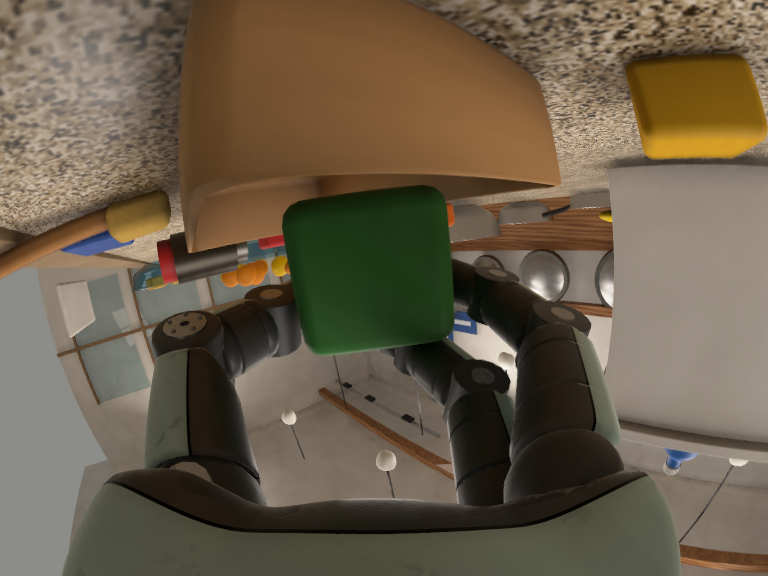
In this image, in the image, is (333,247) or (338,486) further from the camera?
(338,486)

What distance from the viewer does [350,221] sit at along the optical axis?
0.312 feet

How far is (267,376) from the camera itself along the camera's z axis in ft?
15.34

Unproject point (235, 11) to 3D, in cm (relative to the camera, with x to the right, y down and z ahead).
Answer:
(-2.3, -4.3, 2.8)

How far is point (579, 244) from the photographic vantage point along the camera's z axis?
2479mm

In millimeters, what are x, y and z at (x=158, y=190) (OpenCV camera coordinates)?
(-156, -68, 157)

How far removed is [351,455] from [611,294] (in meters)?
3.80

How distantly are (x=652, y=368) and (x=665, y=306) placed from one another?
89mm

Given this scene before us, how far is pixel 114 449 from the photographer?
2.84 meters

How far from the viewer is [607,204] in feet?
2.44

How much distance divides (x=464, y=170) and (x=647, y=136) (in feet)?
0.29

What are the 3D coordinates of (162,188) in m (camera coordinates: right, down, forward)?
(-0.158, -0.071, 0.163)

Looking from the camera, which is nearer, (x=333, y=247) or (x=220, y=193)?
(x=333, y=247)

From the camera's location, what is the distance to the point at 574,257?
2610 millimetres

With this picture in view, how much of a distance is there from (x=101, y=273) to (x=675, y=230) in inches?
200.25

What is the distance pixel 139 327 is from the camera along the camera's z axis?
3.29m

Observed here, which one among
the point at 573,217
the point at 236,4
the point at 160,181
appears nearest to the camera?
the point at 236,4

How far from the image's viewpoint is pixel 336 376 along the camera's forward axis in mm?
5577

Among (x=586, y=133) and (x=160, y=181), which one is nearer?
(x=160, y=181)

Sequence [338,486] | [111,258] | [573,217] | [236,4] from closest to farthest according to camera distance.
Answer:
[236,4] → [111,258] → [573,217] → [338,486]

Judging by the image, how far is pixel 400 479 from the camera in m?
3.20

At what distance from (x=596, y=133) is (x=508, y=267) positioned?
3345 mm

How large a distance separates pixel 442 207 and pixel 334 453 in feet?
14.86
